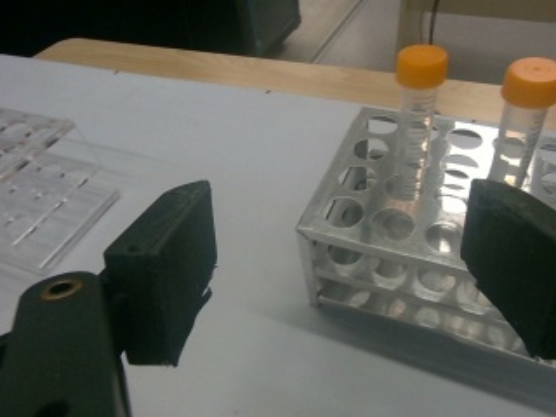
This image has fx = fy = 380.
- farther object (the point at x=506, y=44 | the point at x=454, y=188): the point at x=506, y=44
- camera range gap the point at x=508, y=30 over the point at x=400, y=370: 166 cm
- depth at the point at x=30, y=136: 26 cm
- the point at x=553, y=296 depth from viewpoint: 7 cm
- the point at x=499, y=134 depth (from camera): 16 cm
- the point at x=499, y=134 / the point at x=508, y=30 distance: 221 cm
